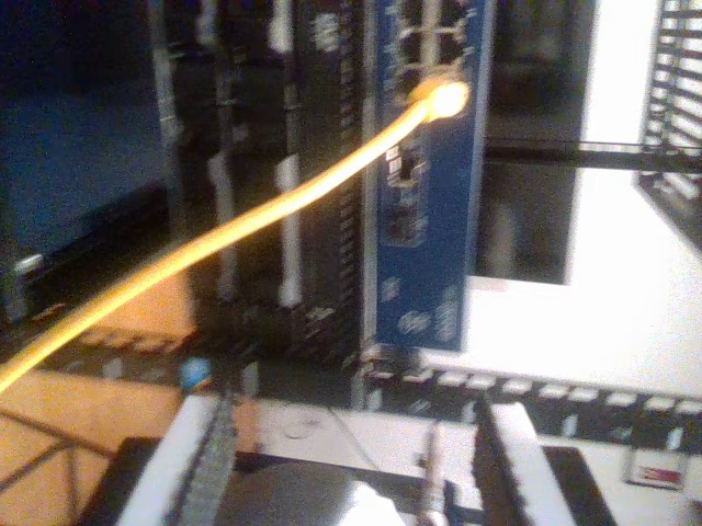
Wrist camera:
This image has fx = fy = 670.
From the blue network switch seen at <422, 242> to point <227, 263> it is four inches.
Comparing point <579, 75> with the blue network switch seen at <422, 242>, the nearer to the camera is the blue network switch seen at <422, 242>.
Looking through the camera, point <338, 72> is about ten inches away.
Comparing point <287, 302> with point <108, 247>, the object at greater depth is point <108, 247>.
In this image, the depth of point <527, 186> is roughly ninety-three inches.
